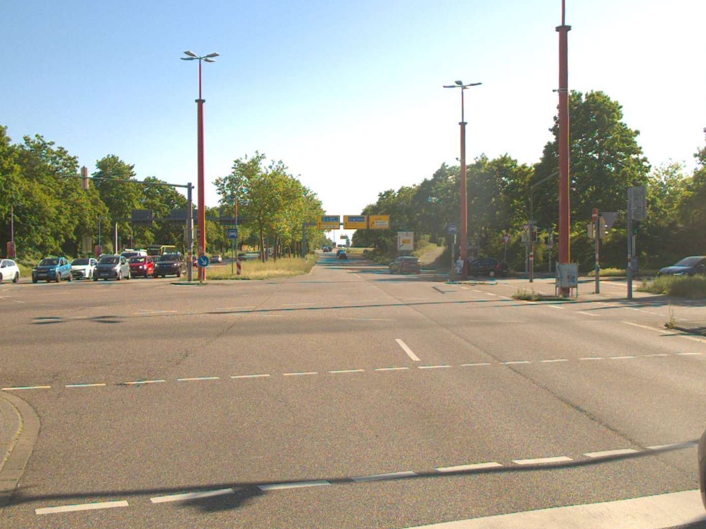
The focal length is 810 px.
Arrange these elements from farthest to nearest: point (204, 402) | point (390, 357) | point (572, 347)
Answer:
point (572, 347) > point (390, 357) > point (204, 402)

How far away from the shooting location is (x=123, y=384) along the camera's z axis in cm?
1001

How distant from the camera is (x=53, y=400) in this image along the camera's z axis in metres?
8.85

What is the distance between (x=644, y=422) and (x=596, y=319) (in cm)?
1264

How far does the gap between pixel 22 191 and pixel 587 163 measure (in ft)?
156

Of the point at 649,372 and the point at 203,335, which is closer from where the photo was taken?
the point at 649,372

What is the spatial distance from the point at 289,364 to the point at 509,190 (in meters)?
63.5

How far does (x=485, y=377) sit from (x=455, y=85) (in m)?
46.8

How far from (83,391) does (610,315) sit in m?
15.6

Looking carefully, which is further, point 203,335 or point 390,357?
point 203,335

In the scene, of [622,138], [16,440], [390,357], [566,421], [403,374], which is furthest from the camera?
[622,138]

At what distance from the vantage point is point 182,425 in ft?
25.0

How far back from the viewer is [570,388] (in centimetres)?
1000

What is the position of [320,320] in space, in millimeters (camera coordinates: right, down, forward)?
(-780, 1277, 19529)

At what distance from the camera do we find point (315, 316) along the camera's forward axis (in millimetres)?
20635

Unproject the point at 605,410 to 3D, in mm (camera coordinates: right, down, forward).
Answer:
(2635, 1447, 8605)

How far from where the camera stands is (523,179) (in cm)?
7438

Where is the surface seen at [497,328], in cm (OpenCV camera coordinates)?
(313, 132, 1770)

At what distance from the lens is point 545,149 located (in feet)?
232

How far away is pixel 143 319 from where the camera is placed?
19.4 m

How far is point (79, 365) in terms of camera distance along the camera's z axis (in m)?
11.4

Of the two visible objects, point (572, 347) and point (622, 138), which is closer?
point (572, 347)

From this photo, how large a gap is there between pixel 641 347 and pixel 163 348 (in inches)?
323
